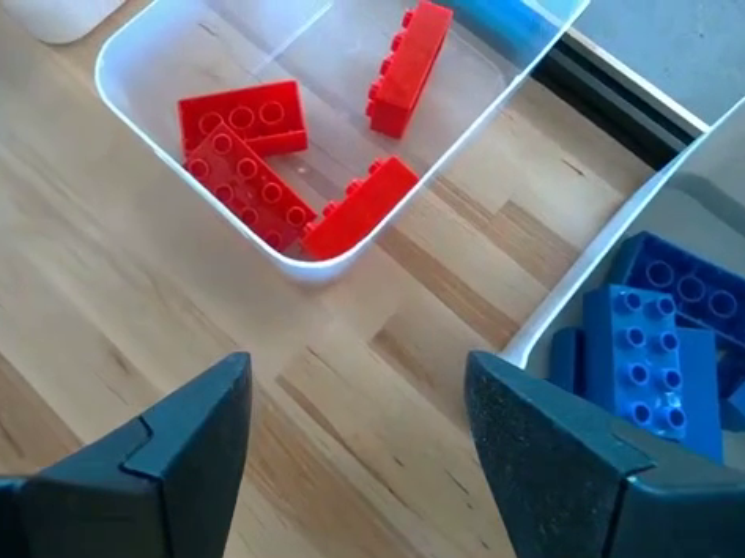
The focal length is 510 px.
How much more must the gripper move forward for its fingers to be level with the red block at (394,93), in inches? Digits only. 7.2
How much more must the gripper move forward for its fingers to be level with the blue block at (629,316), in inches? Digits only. 4.4
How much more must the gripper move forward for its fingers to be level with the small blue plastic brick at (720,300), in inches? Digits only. 5.3
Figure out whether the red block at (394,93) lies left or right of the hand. right
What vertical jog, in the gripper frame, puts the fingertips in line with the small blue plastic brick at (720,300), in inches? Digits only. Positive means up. -1.5
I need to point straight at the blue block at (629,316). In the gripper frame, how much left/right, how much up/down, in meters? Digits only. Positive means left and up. [-0.129, -0.036]
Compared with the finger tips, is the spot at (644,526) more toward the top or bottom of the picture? bottom
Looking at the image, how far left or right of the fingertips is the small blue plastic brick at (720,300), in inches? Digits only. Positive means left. -7.4
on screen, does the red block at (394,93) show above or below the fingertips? above
